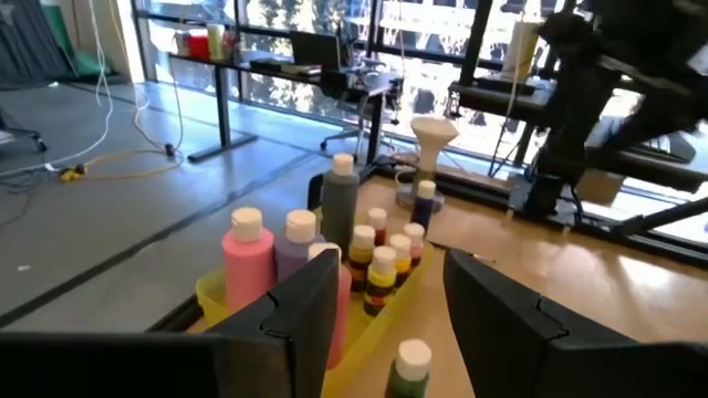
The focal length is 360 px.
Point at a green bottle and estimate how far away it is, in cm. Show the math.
Position in the image: (409, 376)
Opposite edges: (390, 366), (428, 373)
Apparent span = sqrt((428 - 390)**2 + (373 - 366)**2) = 39 px
Actual span ~ 3.2 cm
Depth = focal length * actual span / apparent span = 360 * 3.2 / 39 = 29.5 cm
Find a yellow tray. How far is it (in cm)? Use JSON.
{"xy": [357, 352], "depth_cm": 35.5}
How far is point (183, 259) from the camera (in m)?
1.749
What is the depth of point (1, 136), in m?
2.366
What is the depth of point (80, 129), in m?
2.984
